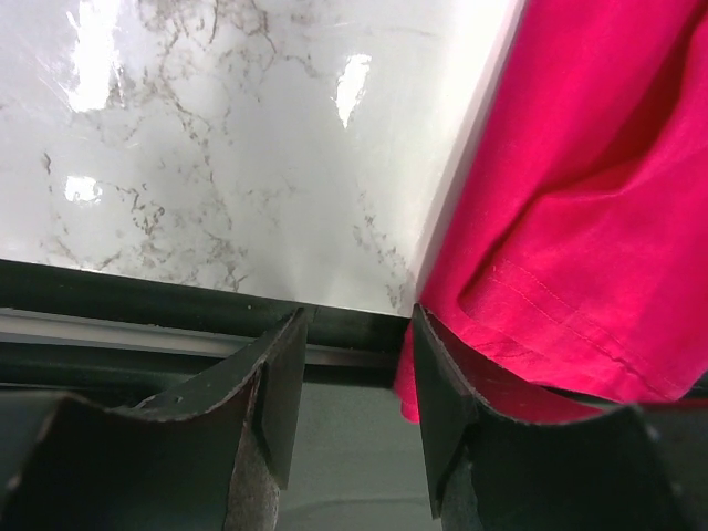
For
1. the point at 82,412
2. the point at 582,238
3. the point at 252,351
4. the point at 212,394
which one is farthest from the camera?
the point at 582,238

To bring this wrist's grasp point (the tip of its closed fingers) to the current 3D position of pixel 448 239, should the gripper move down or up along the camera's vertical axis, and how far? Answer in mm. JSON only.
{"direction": "up", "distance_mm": 27}

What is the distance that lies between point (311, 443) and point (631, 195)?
14.7 centimetres

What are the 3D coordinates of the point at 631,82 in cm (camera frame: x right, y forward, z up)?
(7.8, 12.3, 5.3)

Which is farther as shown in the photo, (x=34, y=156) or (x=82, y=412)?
(x=34, y=156)

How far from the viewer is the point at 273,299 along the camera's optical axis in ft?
0.455

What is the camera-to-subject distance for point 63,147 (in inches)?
3.84

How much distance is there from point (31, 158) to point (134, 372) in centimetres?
6.8

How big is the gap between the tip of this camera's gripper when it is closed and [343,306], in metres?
0.008

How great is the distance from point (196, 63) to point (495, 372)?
94 millimetres

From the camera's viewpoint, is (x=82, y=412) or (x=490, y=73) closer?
(x=82, y=412)

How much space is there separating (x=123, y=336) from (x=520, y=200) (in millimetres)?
128

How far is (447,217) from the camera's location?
0.454 feet

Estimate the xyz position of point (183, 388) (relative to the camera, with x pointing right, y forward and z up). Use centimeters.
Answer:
(-3.4, 8.2, -2.3)

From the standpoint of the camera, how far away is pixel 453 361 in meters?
0.097

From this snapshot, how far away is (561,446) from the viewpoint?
0.041 meters

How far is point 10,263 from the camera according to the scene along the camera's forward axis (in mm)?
112

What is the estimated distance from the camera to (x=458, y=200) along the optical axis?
136mm

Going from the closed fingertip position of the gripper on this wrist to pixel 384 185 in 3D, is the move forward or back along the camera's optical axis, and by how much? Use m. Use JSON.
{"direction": "back", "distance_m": 0.023}

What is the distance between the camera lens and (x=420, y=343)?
117 millimetres

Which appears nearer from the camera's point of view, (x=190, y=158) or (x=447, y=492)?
(x=447, y=492)

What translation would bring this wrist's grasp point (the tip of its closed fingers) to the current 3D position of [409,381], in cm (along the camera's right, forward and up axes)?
(2.0, 1.2, -2.4)

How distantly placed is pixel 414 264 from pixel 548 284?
5.0 cm

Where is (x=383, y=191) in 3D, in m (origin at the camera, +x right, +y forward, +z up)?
(0.007, 0.127, 0.022)

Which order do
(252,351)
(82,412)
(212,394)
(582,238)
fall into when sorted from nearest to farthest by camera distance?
1. (82,412)
2. (212,394)
3. (252,351)
4. (582,238)

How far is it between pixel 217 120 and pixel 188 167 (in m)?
0.014

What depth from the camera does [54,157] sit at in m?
0.098
